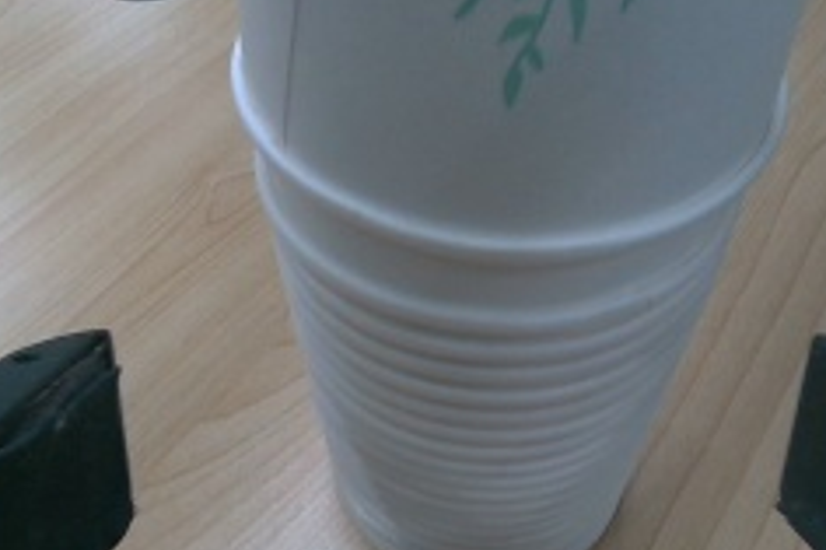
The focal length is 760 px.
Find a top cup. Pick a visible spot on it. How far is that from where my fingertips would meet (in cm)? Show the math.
Where the fingertips would meet: pixel (477, 392), depth: about 11.2 cm
Top cup: pixel (516, 96), depth: about 7.2 cm
Ahead = object depth - fingertip depth = 7.2 - 11.2 = -4.0 cm
Right of the fingertips: about 0.0 cm
Down from the fingertips: about -2.9 cm
Straight-line distance = sqrt(ahead^2 + right^2 + down^2) = sqrt((-4.0)^2 + 0.0^2 + (-2.9)^2) = 4.9 cm
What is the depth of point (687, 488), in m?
0.185
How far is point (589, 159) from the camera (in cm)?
7.8
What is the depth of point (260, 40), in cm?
8.5
